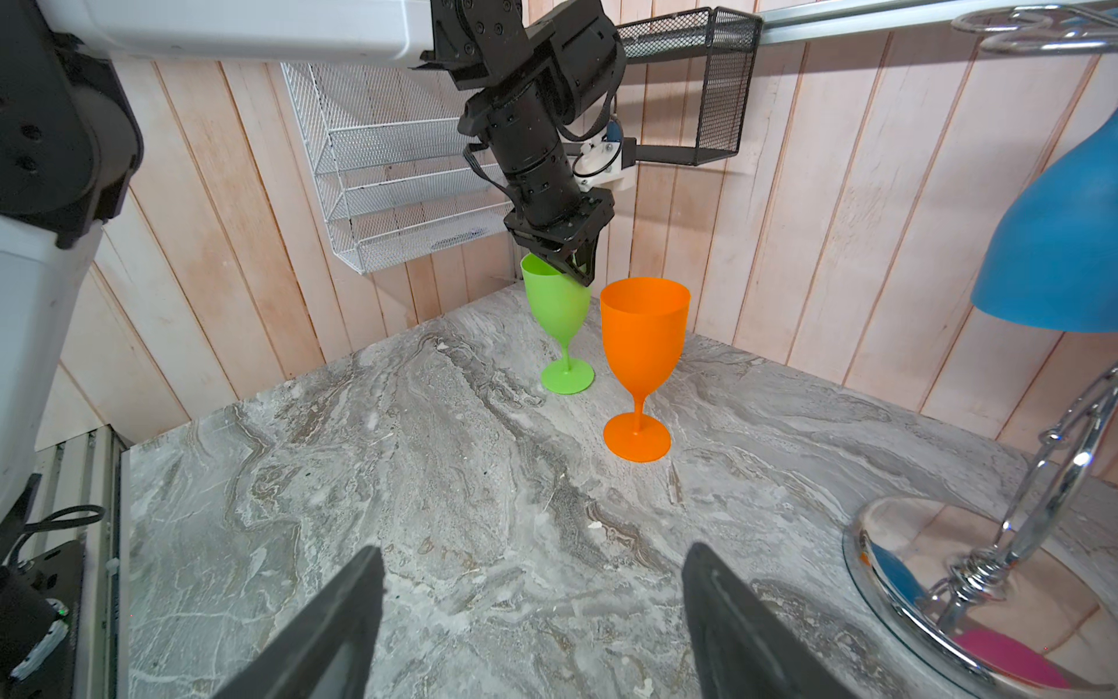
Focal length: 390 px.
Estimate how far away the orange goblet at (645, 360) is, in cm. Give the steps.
True size ≈ 18.5 cm
Endpoints: (645, 278), (645, 461)
Size in the image = 461 - 278 = 183 px
Distance = focal length · true size / size in the image = 390 · 18.5 / 183 = 39.4 cm
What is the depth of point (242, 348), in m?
0.613
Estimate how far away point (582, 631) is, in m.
0.290
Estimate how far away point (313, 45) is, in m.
0.223
